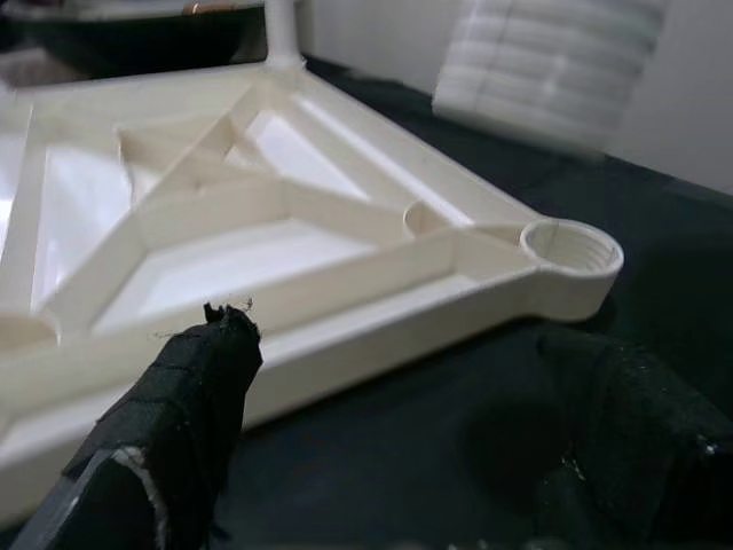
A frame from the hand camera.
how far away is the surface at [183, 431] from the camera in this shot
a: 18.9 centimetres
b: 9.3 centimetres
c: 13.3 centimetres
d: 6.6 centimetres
d
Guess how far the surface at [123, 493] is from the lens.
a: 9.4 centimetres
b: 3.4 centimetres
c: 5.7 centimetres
c
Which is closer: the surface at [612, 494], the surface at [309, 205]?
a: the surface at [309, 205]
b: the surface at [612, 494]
b
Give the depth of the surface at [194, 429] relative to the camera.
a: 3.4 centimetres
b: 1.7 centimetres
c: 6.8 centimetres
c
